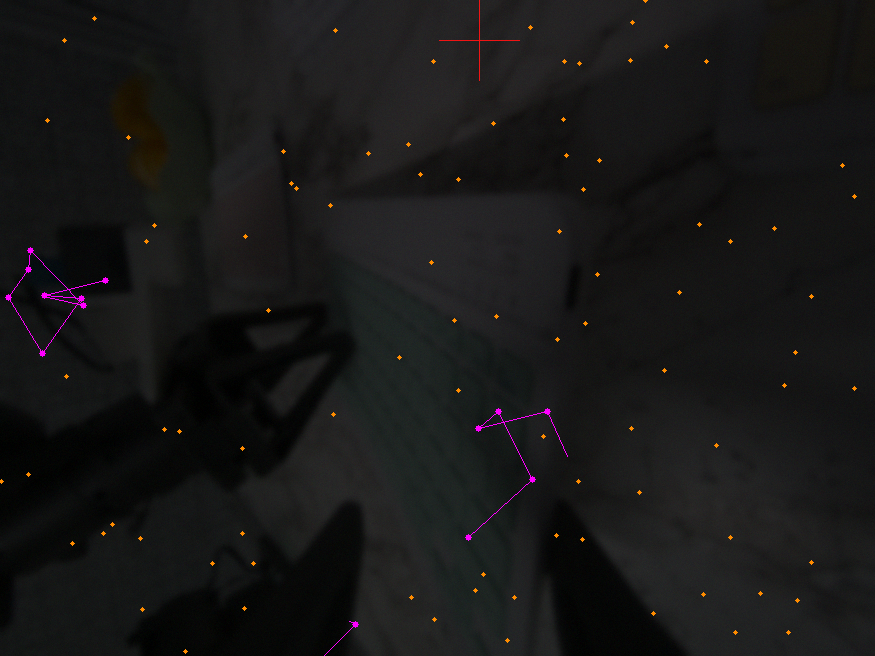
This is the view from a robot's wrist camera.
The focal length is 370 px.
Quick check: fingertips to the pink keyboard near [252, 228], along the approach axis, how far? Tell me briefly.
351 mm from the fingertips.
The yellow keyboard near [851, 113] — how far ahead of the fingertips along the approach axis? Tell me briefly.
Looks like 36 mm.
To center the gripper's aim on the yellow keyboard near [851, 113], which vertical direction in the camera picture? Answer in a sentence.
Head up to aim at the yellow keyboard near [851, 113].
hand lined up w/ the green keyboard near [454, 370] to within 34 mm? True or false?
True
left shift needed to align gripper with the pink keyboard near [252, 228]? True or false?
True
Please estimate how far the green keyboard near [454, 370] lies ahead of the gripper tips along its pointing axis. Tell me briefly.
37 mm.
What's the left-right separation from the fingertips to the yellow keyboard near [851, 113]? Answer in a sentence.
It comes to 94 mm to the right.
